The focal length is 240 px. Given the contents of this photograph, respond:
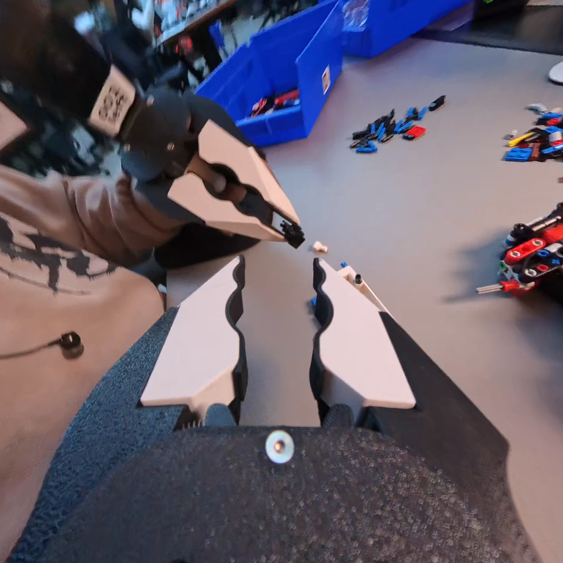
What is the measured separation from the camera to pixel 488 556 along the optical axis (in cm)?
3.7

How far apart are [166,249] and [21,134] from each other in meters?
0.51

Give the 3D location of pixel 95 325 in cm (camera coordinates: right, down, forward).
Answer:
(-15.9, 3.7, 20.3)

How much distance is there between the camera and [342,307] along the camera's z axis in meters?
0.09

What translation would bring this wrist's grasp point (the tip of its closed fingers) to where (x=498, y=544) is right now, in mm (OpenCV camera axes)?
(36, 58, -114)

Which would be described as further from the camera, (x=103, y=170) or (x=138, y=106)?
(x=103, y=170)

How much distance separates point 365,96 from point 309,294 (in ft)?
1.30

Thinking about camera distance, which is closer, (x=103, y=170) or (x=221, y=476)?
(x=221, y=476)

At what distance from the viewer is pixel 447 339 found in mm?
170

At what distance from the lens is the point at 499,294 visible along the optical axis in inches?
6.85

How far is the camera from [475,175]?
0.24 m

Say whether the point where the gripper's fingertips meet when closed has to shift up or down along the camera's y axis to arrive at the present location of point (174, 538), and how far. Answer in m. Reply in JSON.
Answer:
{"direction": "down", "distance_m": 0.056}

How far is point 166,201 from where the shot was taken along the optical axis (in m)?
0.19

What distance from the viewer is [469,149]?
0.26 meters

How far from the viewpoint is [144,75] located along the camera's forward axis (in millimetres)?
2605

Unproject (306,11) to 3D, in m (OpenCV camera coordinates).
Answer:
(0.050, -0.536, 0.469)

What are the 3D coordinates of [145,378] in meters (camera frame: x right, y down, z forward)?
(-0.039, 0.027, 0.067)

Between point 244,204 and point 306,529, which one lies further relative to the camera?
point 244,204

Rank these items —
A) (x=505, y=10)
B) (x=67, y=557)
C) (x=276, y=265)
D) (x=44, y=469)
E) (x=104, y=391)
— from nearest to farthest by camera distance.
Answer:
(x=67, y=557) → (x=104, y=391) → (x=44, y=469) → (x=276, y=265) → (x=505, y=10)

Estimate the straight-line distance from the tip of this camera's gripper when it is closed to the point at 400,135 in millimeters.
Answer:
295

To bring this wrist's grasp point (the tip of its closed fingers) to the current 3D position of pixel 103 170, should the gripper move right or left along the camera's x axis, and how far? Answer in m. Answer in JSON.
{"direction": "left", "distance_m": 2.388}

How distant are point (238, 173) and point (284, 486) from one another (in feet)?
0.57

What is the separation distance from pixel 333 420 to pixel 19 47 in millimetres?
205

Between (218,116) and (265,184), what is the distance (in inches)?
2.51

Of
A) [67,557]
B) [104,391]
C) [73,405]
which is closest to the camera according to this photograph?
[67,557]

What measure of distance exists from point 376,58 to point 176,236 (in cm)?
53.7

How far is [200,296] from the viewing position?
0.10 m
